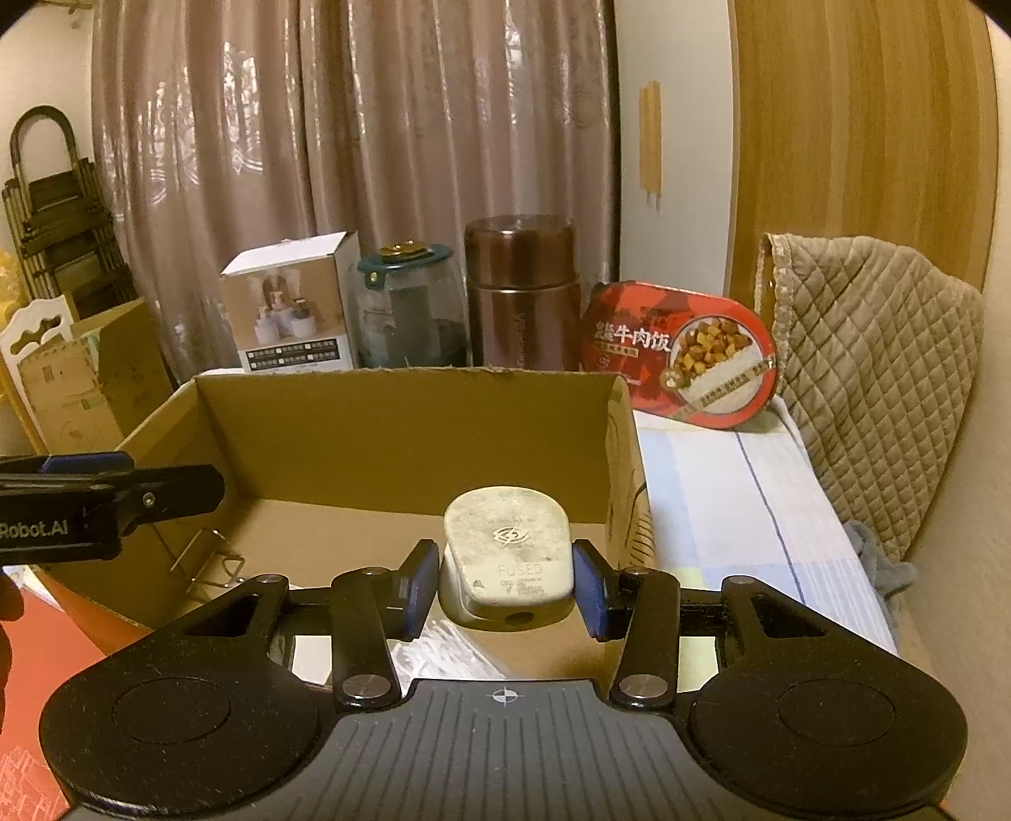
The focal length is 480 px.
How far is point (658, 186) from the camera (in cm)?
74.9
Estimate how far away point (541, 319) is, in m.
0.434
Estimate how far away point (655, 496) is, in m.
0.377
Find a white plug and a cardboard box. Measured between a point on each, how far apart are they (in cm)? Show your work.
White plug: pixel (507, 563), depth ~ 12.9 cm
Cardboard box: pixel (282, 303), depth ~ 43.3 cm
Offset across the image ~ 28.5 cm
Depth offset = 43.3 - 12.9 = 30.4 cm
Straight-line distance = sqrt(offset across the image**2 + depth offset**2) = sqrt(28.5**2 + 30.4**2) = 41.7 cm
